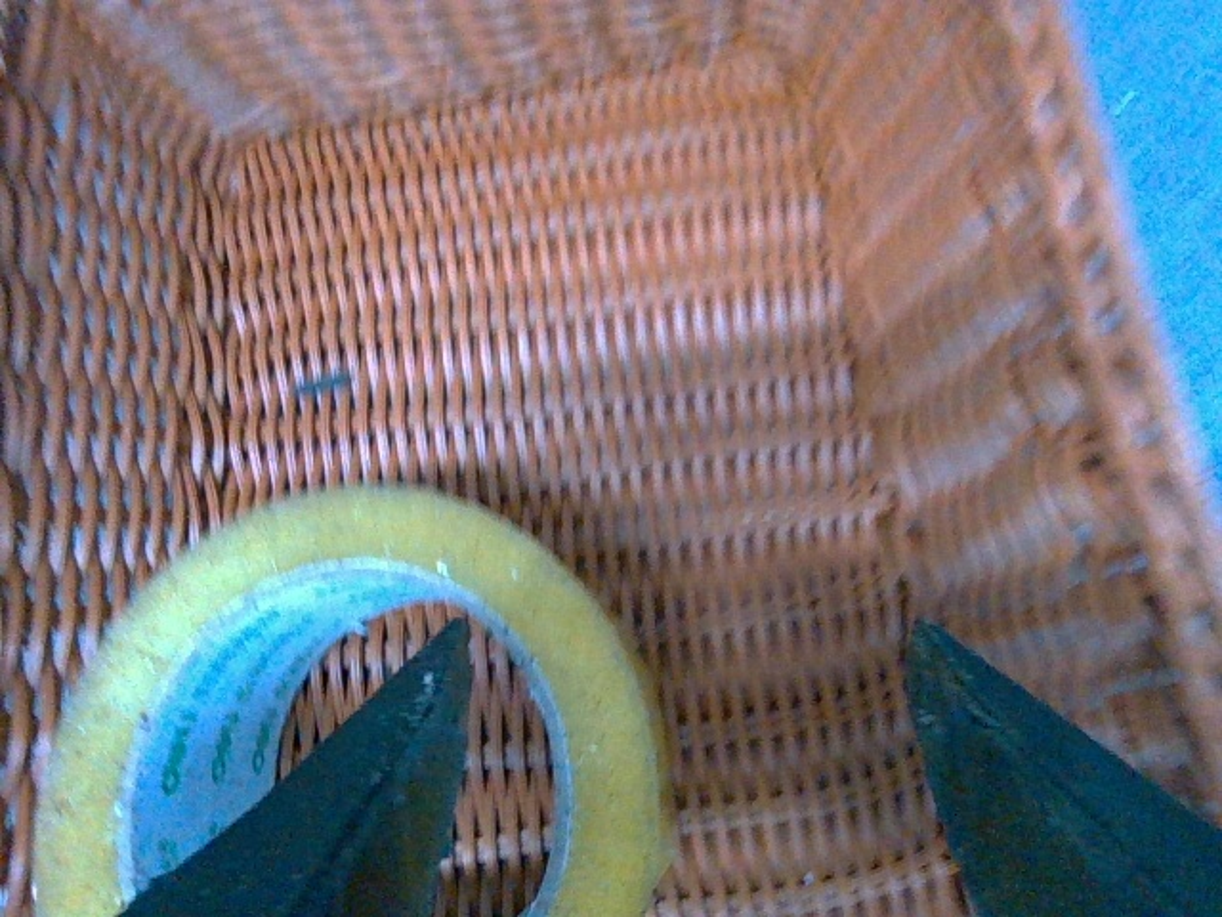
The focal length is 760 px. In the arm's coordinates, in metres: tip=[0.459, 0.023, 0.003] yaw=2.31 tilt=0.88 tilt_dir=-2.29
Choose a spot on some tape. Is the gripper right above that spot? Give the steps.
Tape: pixel (573, 688)
Where the gripper would land: (688, 683)
Gap right in the image ≈ -0.017 m
Gap up in the image ≈ -0.005 m
Image right, in the arm's axes = (cos(yaw), sin(yaw)) = (cos(2.31), sin(2.31)) = (-0.674, 0.739)
Image up, in the arm's axes = (-sin(yaw), cos(yaw)) = (-0.739, -0.674)
Move = gap right × image right + gap up × image up = -0.017 × (-0.674, 0.739) + (-0.005) × (-0.739, -0.674) = (0.015, -0.009) m
New position = tip + move = (0.459, 0.023) + (0.015, -0.009) = (0.474, 0.014) m
Distance to move = √(0.015² + (-0.009)²) = 0.017 m
Lined up (within 0.02 m)? 0.017 < 0.02, so yes
